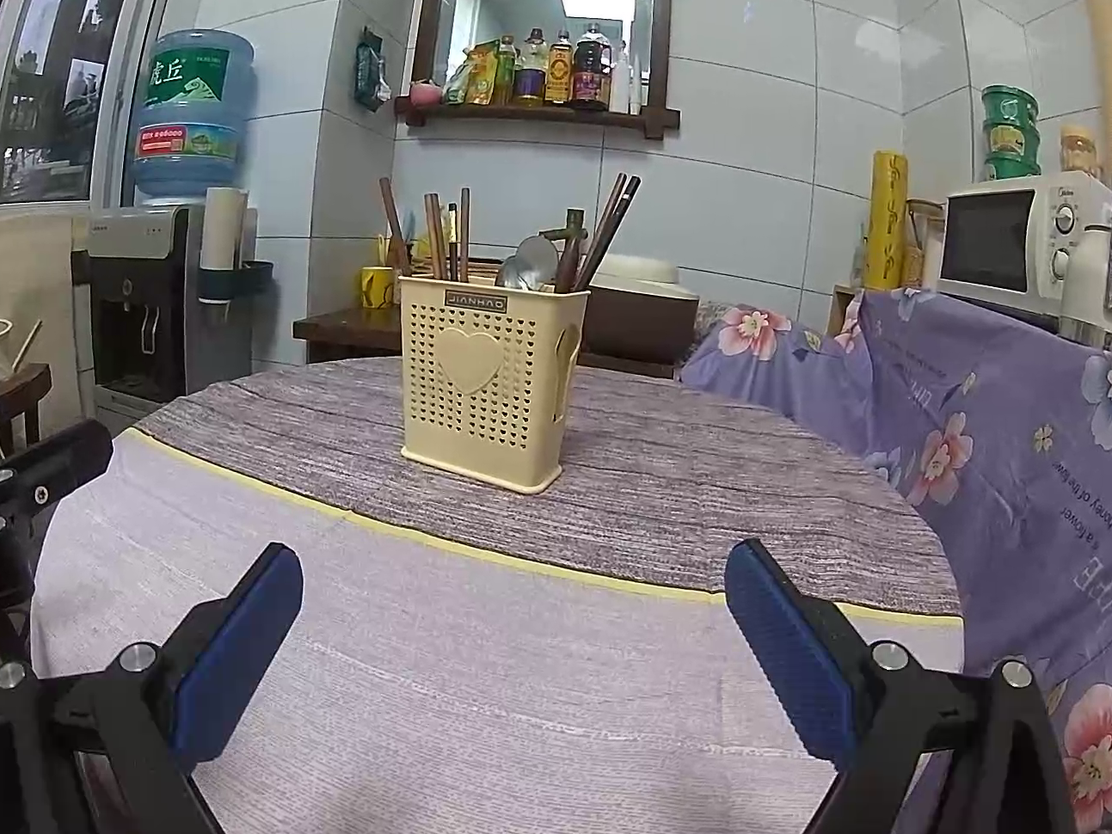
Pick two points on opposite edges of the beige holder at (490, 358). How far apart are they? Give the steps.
Actual span ~ 15.4 cm
Edge pixels: (477, 479), (494, 288)
Span in the image = sqrt((494 - 477)**2 + (479 - 288)**2) = 192 px
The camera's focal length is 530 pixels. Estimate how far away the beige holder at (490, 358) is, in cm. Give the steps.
Distance from the camera = focal length * actual span / span in the image = 530 * 15.4 / 192 = 42.5 cm
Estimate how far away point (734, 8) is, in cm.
109.7
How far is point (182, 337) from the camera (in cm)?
93.1
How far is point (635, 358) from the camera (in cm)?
95.5
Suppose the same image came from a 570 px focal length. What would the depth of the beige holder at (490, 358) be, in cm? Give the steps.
Distance from the camera = focal length * actual span / span in the image = 570 * 15.4 / 192 = 45.7 cm
